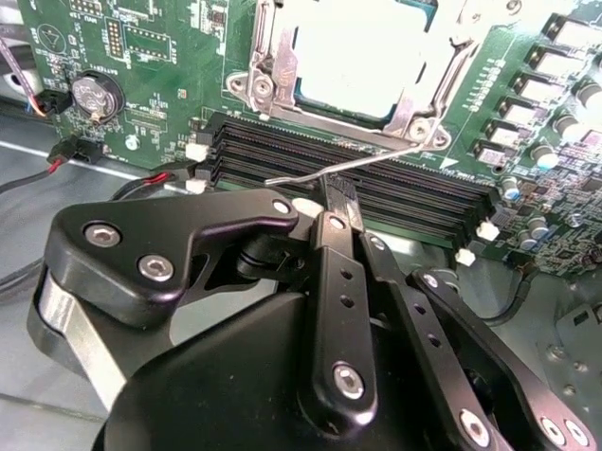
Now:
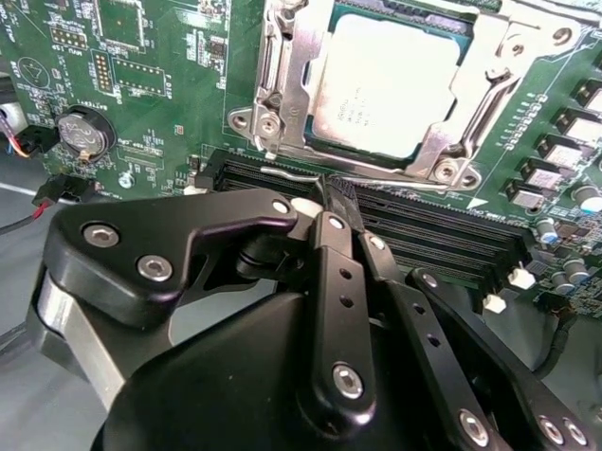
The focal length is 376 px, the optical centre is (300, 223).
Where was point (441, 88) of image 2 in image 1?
[412, 52]
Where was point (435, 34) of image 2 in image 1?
[406, 3]
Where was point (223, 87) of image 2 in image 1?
[222, 53]
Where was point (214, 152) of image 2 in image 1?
[213, 114]
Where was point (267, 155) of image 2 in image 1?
[261, 117]
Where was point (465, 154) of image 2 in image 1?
[435, 115]
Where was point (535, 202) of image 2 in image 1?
[497, 159]
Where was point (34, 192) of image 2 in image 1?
[47, 153]
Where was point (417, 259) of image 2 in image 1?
[396, 216]
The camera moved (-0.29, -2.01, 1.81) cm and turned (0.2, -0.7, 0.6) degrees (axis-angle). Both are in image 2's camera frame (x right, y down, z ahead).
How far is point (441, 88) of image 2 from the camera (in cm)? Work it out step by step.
In image 1: (412, 52)
Lens distortion: small
Corrected for the turn = (412, 52) rotated by (-0.2, 0.7, -0.6) degrees = (415, 52)
Disparity in y = 52 - 88 = -36 px
Pixels from centre = 52 - 223 = -171 px
Depth = (focal length * move down - pixels from centre * move ahead) / disparity = (376 * (-2.01) - (-171) * 1.81) / (-36) = (-755.76 - (-309.51)) / (-36) = -446.25 / (-36) = 12.4 cm
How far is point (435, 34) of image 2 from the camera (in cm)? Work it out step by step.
In image 1: (406, 3)
Lens distortion: small
Corrected for the turn = (406, 3) rotated by (-0.2, 0.7, -0.6) degrees = (408, 3)
Disparity in y = 3 - 34 = -31 px
Pixels from centre = 3 - 223 = -220 px
Depth = (focal length * move down - pixels from centre * move ahead) / disparity = (376 * (-2.01) - (-220) * 1.81) / (-31) = (-755.76 - (-398.2)) / (-31) = -357.56 / (-31) = 11.5 cm
